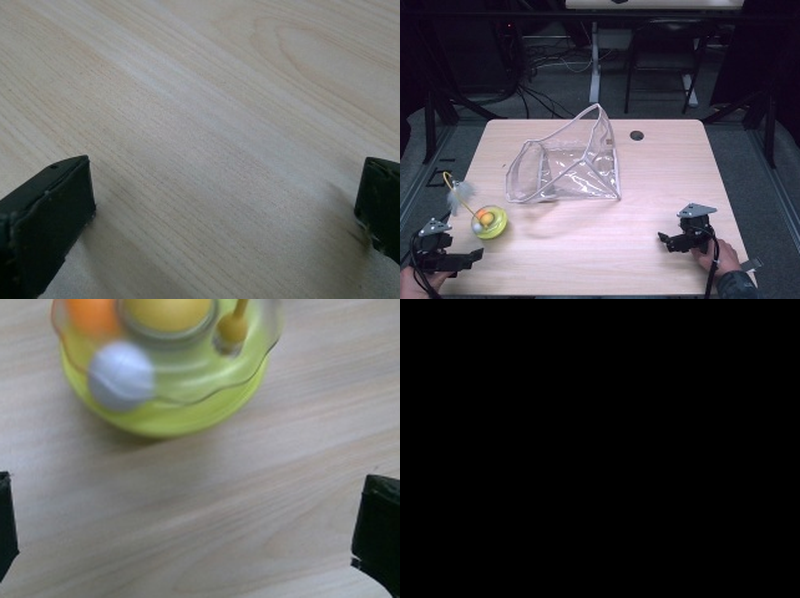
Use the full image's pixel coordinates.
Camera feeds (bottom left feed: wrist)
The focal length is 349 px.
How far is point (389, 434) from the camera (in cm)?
18.8
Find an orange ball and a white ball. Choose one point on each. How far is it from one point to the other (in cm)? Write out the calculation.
Orange ball: at (90, 302), depth ≈ 12.5 cm
White ball: at (122, 373), depth ≈ 11.9 cm
Gap in the image plane ≈ 3.0 cm
Depth gap = 12.5 - 11.9 = 0.6 cm
Straight-line distance = √(gap in the image plane² + depth gap²) = √(3.0² + 0.6²) = 3.1 cm
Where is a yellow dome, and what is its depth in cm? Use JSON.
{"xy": [167, 302], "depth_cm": 12.2}
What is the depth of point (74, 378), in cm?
13.0
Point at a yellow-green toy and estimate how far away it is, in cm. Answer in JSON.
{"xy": [165, 350], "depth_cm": 12.0}
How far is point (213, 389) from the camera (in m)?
0.122
